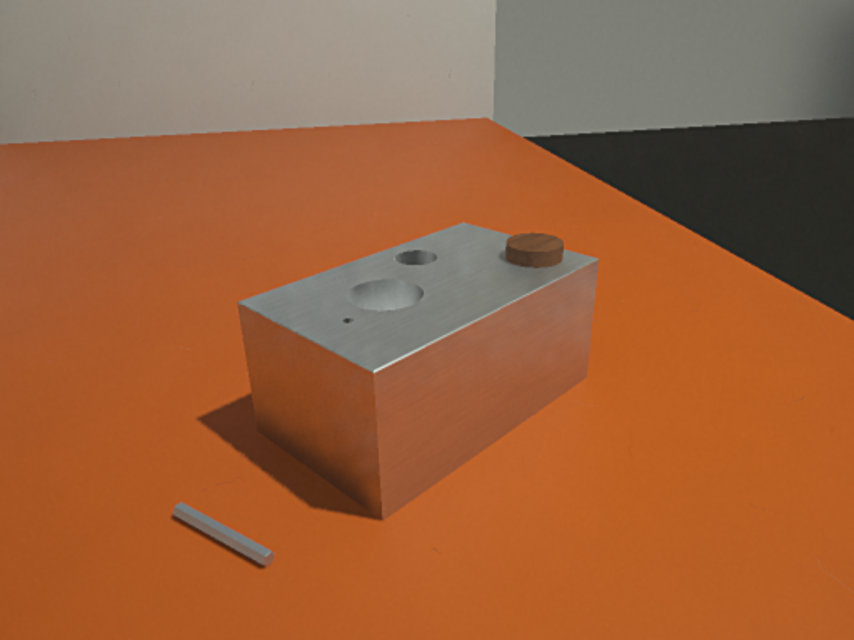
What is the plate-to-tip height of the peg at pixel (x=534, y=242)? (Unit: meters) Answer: About 0.009m.
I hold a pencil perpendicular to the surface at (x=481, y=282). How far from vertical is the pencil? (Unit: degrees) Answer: About 0°.
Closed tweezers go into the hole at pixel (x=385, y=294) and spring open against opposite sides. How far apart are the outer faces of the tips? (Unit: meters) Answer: About 0.039m.
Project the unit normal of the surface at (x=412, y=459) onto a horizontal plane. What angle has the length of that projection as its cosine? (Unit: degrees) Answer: About 0°.
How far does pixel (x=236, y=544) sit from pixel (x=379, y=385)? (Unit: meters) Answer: About 0.093m.
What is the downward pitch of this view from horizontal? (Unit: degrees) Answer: About 26°.
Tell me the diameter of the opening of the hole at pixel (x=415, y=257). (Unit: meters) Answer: About 0.024m.
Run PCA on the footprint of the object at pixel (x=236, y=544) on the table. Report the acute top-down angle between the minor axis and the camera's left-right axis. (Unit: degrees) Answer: About 57°.
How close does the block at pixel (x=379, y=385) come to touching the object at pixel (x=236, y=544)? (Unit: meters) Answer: About 0.046m.
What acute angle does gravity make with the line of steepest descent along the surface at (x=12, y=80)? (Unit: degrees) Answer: About 0°.
